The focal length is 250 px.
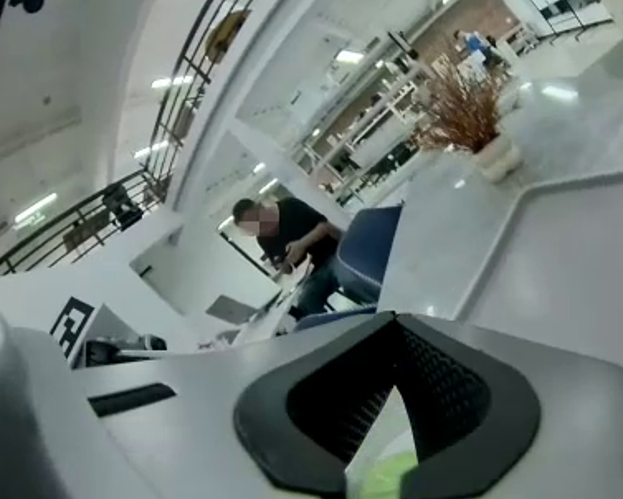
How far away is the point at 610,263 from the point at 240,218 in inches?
67.23

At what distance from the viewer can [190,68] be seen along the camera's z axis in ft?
9.985

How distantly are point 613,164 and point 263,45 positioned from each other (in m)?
3.039

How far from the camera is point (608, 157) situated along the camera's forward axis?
0.171 metres

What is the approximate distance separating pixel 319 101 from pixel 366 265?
2.281 metres

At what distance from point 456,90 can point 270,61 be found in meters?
2.766

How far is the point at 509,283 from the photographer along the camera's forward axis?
0.250 meters

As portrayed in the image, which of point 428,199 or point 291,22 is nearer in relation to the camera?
point 428,199

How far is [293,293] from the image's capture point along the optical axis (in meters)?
1.318

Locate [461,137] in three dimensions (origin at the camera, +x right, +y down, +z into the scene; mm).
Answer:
(276, -207, 383)

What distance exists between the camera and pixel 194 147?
3.420m

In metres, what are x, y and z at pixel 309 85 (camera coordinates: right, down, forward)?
(-0.112, -1.714, 2.380)

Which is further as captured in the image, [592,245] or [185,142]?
[185,142]

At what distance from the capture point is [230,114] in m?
2.932

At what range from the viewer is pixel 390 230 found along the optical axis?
0.858 m

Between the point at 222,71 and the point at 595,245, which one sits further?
the point at 222,71

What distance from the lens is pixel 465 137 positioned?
0.380 meters

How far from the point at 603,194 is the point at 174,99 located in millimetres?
4597

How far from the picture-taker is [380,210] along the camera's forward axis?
0.955 m

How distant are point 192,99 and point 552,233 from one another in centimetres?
439.5

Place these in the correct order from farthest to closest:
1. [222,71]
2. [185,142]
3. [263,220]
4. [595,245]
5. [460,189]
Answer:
[185,142] → [222,71] → [263,220] → [460,189] → [595,245]

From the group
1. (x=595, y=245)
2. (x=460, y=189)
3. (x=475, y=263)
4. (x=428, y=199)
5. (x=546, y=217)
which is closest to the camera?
(x=595, y=245)

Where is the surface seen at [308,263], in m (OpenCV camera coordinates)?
(-0.019, 0.078, 1.446)
